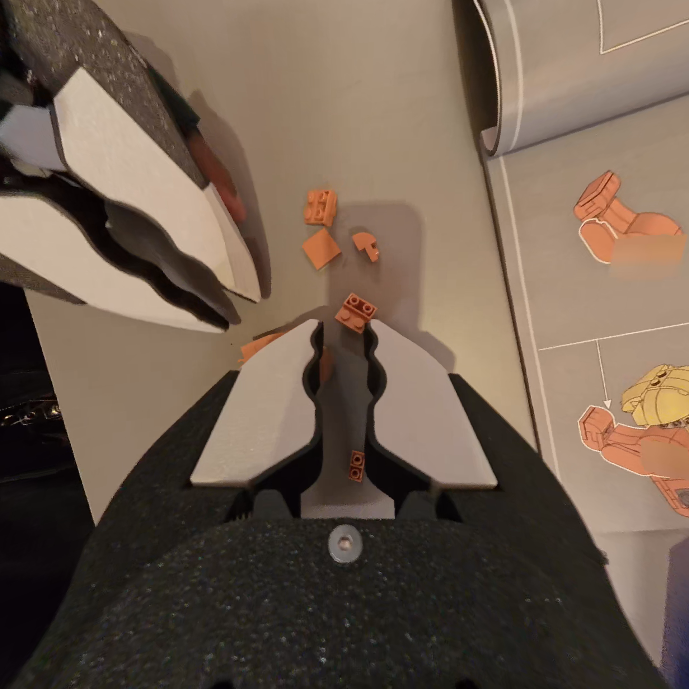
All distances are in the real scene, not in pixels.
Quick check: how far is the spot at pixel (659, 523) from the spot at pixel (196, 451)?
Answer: 20.1 cm
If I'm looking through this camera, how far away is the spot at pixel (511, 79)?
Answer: Somewhere near 10.1 cm.
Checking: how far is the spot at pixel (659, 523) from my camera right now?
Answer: Looks like 13.4 cm.
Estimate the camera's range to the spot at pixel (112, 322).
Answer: It's about 19.0 cm away.
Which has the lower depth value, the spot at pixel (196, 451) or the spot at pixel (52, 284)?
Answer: The spot at pixel (196, 451) is nearer.
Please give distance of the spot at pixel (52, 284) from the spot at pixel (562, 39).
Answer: The distance is about 20.1 cm.
